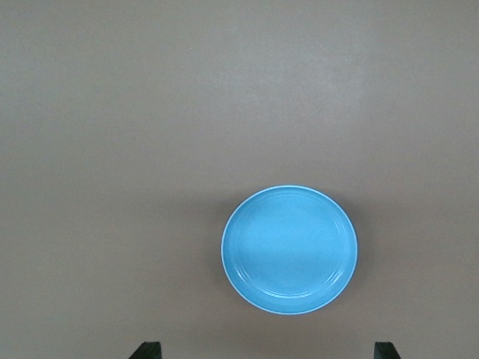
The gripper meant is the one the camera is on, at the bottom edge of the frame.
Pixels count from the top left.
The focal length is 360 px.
gap fingertips the blue plate at <289, 250> (cm):
38.0
